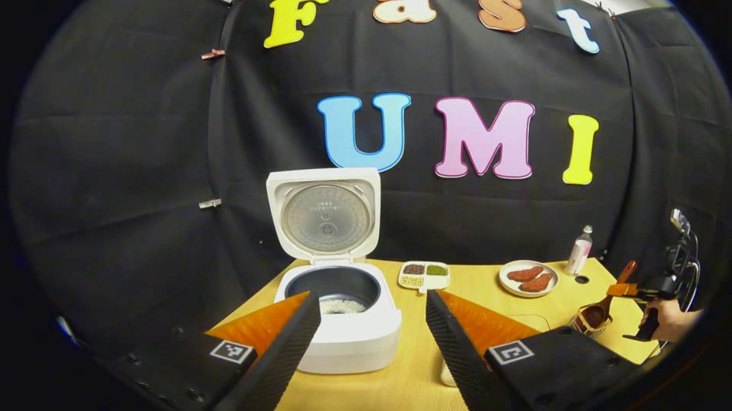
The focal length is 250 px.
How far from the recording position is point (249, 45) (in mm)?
771

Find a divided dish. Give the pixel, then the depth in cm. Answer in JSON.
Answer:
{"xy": [424, 273], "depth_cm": 76.0}

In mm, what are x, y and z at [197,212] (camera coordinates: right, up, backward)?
(-706, -52, -864)

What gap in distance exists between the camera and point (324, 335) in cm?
33.4

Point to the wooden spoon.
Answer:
[607,299]

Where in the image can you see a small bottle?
(579, 250)

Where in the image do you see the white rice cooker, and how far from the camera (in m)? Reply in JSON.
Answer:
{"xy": [347, 331], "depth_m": 0.342}

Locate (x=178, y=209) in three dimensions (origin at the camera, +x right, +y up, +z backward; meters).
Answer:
(-0.739, -0.039, -0.774)

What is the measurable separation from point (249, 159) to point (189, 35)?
2.387 ft

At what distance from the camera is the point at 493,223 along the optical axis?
2.659 ft

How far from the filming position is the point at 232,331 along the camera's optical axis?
9.0 centimetres

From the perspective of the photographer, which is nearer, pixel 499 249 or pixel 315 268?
pixel 315 268

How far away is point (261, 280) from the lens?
108.8 centimetres

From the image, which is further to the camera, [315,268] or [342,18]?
[342,18]

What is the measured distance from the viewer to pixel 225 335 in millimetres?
85

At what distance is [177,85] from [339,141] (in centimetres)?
73.2

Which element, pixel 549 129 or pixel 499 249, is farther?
pixel 499 249

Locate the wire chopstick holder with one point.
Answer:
[579,326]

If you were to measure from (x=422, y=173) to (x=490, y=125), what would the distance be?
1.006 ft

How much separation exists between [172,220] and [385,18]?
1.197 meters

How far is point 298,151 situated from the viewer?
90.1cm

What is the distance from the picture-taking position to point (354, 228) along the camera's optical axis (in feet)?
1.892
